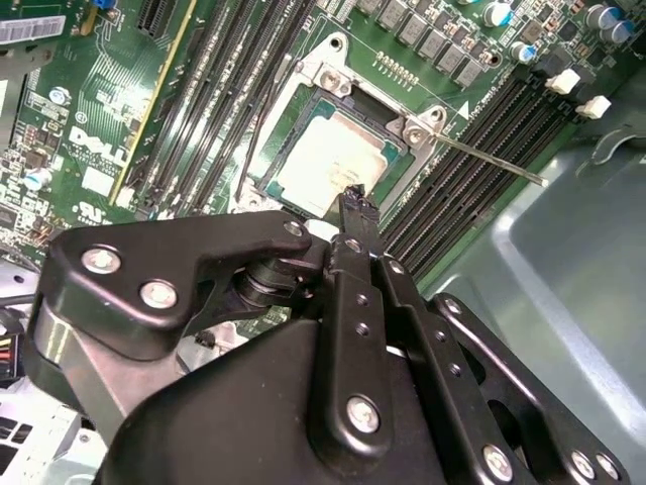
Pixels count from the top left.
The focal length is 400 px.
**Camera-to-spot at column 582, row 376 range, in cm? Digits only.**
13.9

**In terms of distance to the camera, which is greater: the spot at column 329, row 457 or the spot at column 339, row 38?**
spot at column 339, row 38

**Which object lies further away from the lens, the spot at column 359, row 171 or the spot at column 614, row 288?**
spot at column 359, row 171

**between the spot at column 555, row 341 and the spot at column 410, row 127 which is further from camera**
spot at column 410, row 127

